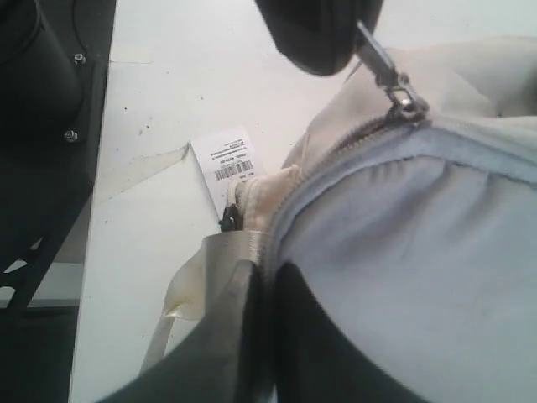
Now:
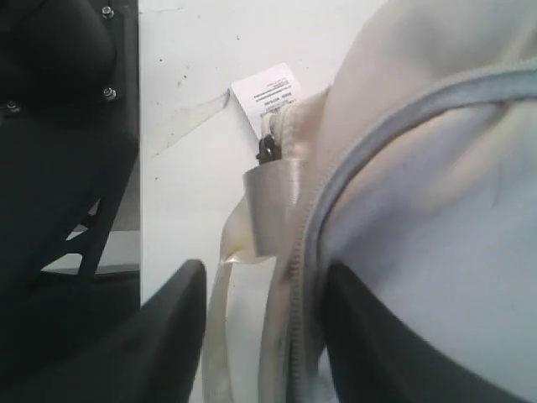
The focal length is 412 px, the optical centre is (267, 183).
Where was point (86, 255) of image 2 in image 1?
[19, 290]
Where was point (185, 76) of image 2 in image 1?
[147, 126]
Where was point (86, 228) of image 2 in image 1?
[25, 263]
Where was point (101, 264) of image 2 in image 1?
[35, 298]
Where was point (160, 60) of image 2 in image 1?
[125, 108]
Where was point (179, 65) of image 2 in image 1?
[143, 115]
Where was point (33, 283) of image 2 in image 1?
out of view
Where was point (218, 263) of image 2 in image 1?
[160, 315]
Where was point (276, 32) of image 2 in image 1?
[238, 97]
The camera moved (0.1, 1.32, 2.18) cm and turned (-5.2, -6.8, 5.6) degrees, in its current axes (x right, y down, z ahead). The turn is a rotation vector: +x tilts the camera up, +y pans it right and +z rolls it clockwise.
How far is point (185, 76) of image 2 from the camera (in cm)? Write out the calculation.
Match in image 1: (147, 126)
Lens distortion: small
Corrected for the turn = (147, 126) rotated by (5.2, 6.8, -5.6) degrees = (190, 99)
Parallax in y = 99 - 76 = 23 px
Pixels from centre = 99 - 183 = -84 px
Depth = (focal length · move down - pixels from centre · move ahead) / parallax = (412 · 1.32 - (-84) · 2.18) / 23 = (543.84 - (-183.12)) / 23 = 726.96 / 23 = 31.6 cm
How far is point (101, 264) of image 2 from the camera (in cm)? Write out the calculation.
Match in image 1: (35, 298)
Lens distortion: small
Corrected for the turn = (35, 298) rotated by (5.2, 6.8, -5.6) degrees = (109, 272)
Parallax in x = 109 - 101 = 8 px, too small to triangulate
Estimated depth ≈ 45.6 cm
